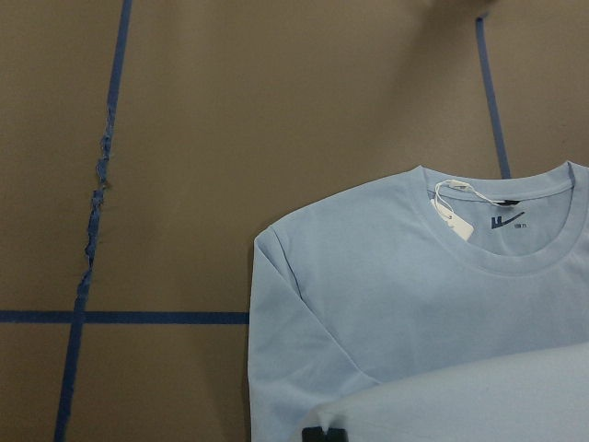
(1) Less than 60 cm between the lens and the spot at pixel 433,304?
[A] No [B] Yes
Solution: B
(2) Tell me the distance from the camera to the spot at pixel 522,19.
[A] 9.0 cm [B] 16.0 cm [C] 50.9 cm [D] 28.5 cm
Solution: C
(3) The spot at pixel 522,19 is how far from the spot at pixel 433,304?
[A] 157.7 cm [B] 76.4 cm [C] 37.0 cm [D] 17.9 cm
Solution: C
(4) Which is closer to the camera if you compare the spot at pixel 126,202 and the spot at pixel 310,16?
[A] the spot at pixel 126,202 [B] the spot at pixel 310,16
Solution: A
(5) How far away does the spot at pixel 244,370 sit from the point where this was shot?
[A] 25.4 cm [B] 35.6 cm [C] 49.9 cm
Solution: B
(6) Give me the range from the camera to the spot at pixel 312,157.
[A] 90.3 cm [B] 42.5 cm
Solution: B
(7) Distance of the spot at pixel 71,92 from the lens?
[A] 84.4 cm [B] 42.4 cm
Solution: B
